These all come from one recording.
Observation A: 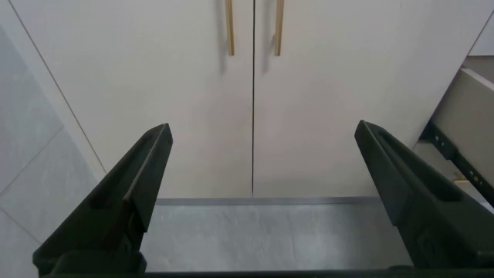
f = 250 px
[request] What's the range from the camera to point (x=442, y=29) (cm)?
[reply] That's 43.7 cm.
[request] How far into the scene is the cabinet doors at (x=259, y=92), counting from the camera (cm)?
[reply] The depth is 51.5 cm.
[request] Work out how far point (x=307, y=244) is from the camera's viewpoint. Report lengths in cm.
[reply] Roughly 78.1 cm.
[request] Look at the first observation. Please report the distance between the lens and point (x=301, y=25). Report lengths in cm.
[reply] That's 42.7 cm.
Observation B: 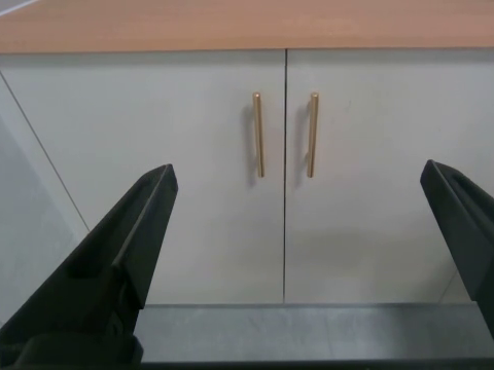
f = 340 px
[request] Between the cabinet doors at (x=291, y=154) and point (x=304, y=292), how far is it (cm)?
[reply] roughly 44.1 cm
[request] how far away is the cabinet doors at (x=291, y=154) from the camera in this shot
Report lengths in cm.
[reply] Estimated at 54.7 cm.
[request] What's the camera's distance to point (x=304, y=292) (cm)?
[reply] 83.8 cm from the camera.
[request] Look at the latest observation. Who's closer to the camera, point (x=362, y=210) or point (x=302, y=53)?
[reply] Looks like point (x=302, y=53).
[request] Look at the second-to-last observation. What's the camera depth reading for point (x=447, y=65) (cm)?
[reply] 48.2 cm from the camera.
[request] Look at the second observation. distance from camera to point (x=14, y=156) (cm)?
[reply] About 55.2 cm from the camera.
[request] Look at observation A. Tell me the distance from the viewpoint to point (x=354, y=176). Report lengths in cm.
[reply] I'd estimate 70.6 cm.
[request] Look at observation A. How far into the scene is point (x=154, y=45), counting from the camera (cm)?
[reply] It's 44.4 cm away.
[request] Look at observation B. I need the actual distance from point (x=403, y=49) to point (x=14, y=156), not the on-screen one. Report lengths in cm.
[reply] My estimate is 60.0 cm.
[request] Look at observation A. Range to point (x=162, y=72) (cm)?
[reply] Point (x=162, y=72) sits about 47.9 cm away.
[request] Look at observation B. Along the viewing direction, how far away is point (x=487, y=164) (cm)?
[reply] Roughly 53.8 cm from the viewpoint.
